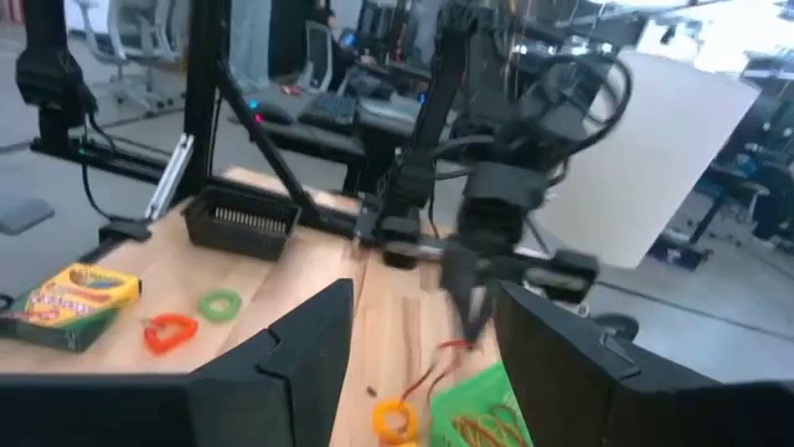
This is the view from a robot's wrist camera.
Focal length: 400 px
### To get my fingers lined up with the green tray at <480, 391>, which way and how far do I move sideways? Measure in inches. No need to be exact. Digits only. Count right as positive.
+3

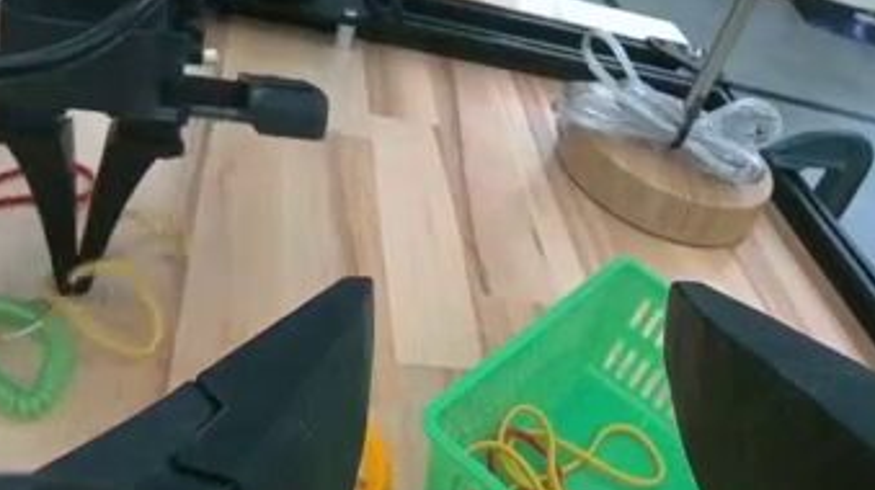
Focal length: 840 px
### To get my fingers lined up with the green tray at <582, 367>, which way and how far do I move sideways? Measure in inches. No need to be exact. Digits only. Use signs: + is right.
+2

